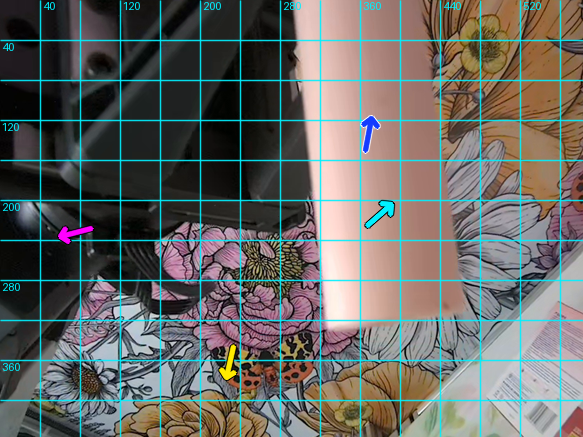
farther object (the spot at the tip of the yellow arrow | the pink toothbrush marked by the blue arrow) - The spot at the tip of the yellow arrow.
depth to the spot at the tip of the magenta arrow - 7.8 inches.
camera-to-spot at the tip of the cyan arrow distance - 2.7 inches.
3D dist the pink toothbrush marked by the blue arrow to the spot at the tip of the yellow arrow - 25.1 inches.
